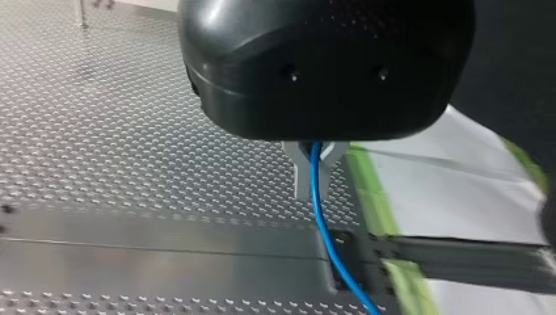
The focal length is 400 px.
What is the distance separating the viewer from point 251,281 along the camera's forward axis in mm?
508

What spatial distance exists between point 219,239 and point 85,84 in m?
0.41

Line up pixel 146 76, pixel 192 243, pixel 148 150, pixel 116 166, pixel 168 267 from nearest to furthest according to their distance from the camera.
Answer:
1. pixel 168 267
2. pixel 192 243
3. pixel 116 166
4. pixel 148 150
5. pixel 146 76

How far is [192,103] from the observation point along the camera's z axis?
0.76 m

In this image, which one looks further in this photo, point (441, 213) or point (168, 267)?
point (441, 213)

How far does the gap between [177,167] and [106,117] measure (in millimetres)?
161

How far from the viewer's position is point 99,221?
521mm

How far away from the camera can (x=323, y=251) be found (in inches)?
22.46

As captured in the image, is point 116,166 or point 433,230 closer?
point 116,166

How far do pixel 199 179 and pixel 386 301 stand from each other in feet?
1.05

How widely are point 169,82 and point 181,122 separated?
0.13 metres

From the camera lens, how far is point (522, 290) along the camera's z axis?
609 mm

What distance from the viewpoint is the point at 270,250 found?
55.0 centimetres

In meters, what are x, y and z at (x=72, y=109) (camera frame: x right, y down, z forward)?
(-0.348, -0.100, 0.665)

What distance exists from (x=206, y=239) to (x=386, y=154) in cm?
41.1

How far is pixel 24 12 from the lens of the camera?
0.85m

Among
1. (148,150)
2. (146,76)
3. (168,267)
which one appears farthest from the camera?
(146,76)

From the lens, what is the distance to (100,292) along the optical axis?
45.4 cm

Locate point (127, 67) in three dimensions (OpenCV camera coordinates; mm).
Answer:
(-306, -202, 791)

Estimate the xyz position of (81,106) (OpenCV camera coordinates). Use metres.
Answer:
(-0.338, -0.106, 0.675)

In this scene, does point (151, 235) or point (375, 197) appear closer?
point (151, 235)

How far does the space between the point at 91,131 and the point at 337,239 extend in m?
0.42

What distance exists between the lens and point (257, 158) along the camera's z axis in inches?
26.93
